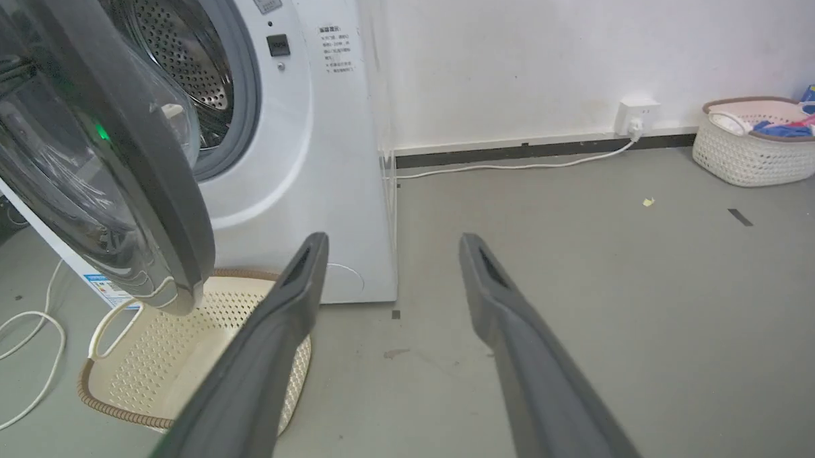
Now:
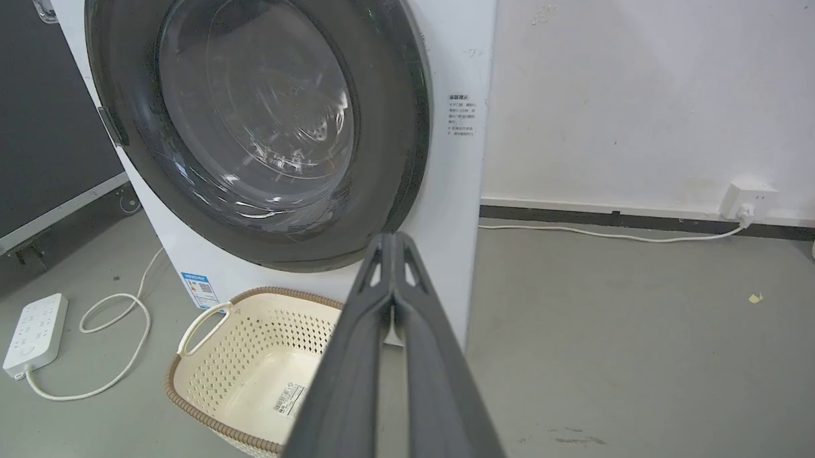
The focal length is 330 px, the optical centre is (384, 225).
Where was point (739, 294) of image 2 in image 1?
[634, 201]
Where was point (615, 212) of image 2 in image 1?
[524, 144]
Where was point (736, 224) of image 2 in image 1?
[628, 139]
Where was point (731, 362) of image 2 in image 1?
[630, 260]
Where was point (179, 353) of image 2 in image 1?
[90, 357]
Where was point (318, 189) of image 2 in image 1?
[208, 155]
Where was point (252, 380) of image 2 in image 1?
[187, 370]
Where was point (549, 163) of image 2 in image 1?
[458, 104]
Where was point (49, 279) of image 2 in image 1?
out of view
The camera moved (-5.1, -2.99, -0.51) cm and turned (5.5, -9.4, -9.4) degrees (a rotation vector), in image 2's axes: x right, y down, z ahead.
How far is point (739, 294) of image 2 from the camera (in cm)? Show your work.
In image 1: (634, 201)
Lens distortion: too large to triangulate
Estimated depth ≈ 70.1 cm
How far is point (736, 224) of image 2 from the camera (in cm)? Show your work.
In image 1: (628, 139)
Lens distortion: too large to triangulate
Estimated depth ≈ 84.2 cm
